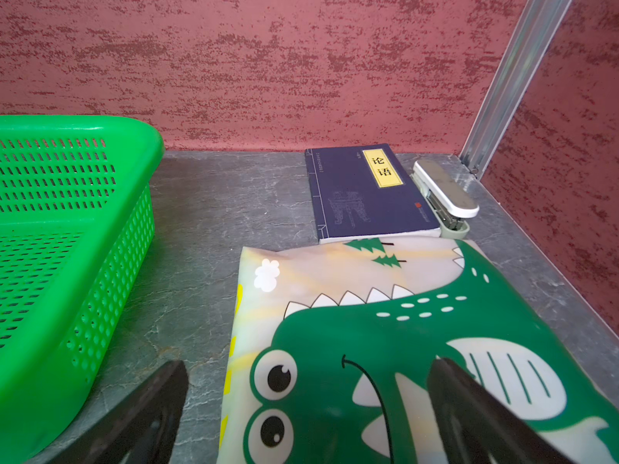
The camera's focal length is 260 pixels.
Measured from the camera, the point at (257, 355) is 15.5 centimetres away.
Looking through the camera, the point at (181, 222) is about 29.1 centimetres away.
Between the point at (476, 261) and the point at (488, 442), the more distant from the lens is the point at (476, 261).
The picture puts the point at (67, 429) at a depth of 15.7 centimetres.
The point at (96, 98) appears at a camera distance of 38.6 centimetres.
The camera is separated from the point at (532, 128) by 35.4 centimetres.
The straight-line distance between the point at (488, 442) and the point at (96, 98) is 54.4 centimetres.
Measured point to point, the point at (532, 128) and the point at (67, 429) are 54.7 centimetres apart.
